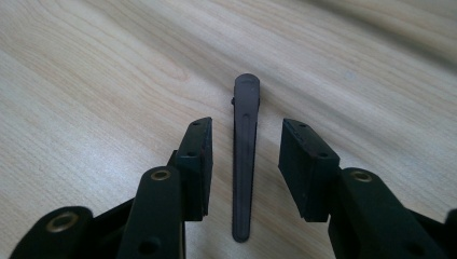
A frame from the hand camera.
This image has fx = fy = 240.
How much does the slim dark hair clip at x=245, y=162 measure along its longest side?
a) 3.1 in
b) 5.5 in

a

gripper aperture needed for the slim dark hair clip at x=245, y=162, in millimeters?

10 mm

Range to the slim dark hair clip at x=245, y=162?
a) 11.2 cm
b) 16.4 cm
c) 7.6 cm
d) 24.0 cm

a

